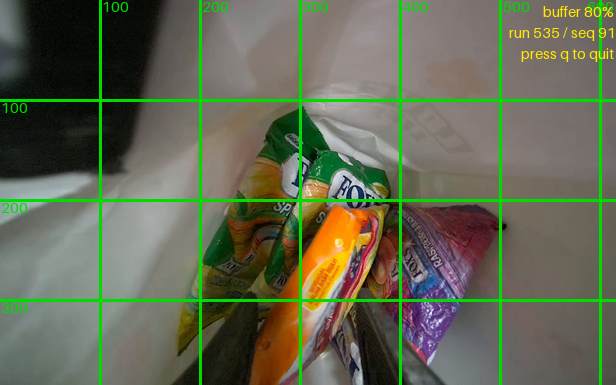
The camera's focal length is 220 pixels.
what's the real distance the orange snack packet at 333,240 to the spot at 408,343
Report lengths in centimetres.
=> 4.2
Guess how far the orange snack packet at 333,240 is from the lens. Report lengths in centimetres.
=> 9.5
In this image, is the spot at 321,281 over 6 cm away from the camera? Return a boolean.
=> True
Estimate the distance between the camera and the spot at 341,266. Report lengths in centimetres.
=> 9.2
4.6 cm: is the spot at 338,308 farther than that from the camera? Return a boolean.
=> True
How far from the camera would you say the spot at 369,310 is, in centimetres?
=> 8.0
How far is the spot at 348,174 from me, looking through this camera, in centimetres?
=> 16.8
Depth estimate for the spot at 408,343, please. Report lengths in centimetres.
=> 6.6
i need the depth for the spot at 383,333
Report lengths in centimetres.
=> 6.9
